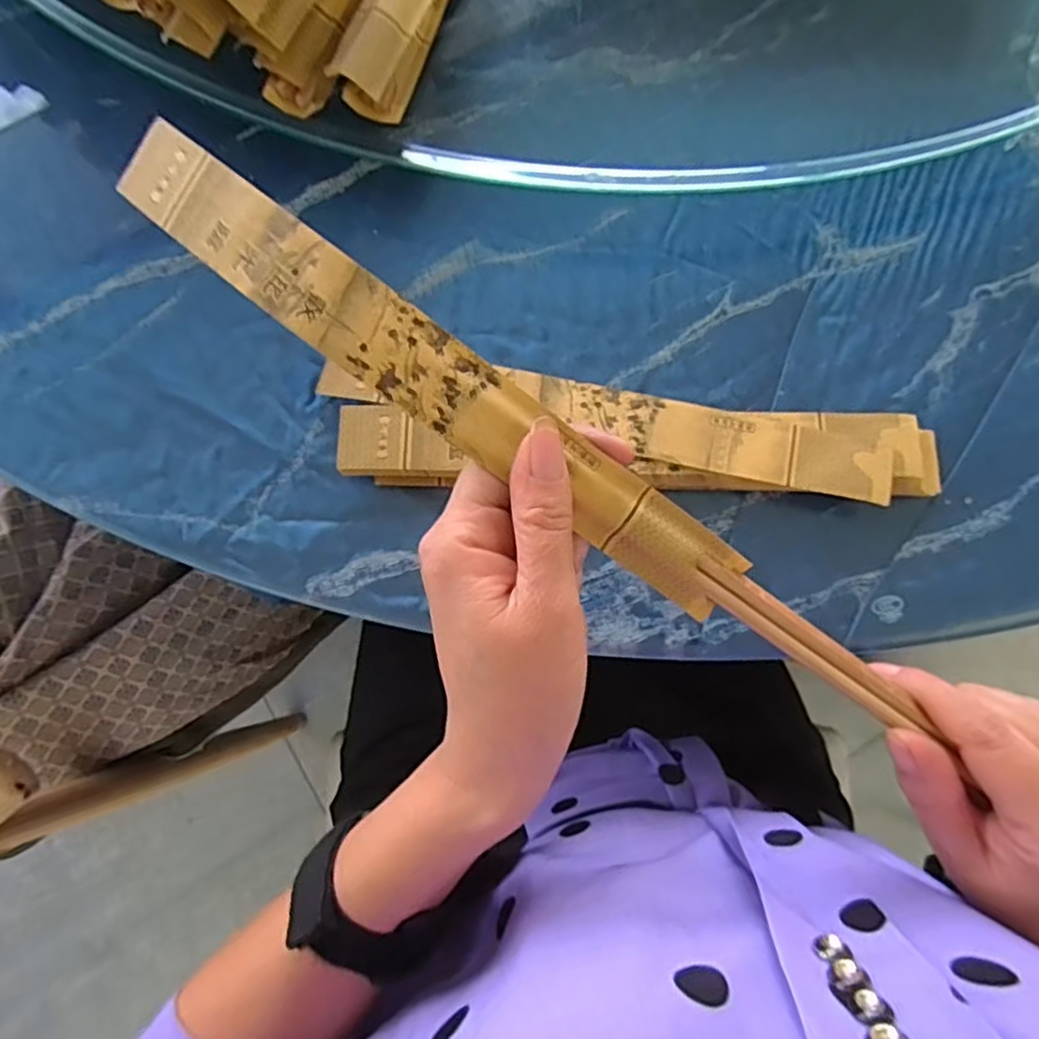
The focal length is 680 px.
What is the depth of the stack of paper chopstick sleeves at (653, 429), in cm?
31.8
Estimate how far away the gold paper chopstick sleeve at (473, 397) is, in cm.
22.9
